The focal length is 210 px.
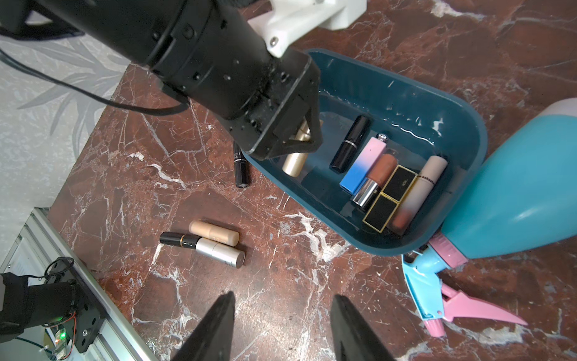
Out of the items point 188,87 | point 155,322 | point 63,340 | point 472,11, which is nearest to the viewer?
point 188,87

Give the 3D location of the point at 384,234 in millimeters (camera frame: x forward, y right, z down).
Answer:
(241, 108, 57)

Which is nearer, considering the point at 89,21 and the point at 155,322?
the point at 89,21

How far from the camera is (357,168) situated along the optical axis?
26.4cm

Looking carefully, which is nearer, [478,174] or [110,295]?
[478,174]

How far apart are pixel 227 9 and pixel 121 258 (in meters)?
0.451

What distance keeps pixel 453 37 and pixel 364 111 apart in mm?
144

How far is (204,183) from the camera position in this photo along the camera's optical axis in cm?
36.5

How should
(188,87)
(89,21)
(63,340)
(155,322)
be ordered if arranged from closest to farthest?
(89,21)
(188,87)
(155,322)
(63,340)

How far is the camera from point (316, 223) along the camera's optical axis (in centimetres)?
28.5

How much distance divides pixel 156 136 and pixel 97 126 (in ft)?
0.767

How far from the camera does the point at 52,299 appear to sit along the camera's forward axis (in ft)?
1.126

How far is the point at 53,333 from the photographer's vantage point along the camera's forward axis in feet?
1.194

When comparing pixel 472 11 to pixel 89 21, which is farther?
pixel 472 11

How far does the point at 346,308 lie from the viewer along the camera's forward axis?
81 mm

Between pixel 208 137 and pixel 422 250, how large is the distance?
36.6cm

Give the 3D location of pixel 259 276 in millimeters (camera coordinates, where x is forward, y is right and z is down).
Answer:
(291, -42, 125)

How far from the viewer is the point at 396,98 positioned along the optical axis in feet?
0.827

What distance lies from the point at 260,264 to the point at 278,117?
0.224m

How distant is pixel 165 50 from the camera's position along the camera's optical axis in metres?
0.101

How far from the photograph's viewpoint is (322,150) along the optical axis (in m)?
0.306

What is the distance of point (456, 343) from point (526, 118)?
0.774ft

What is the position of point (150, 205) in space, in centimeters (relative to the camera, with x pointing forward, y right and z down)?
(39.3, -26.5, 4.5)
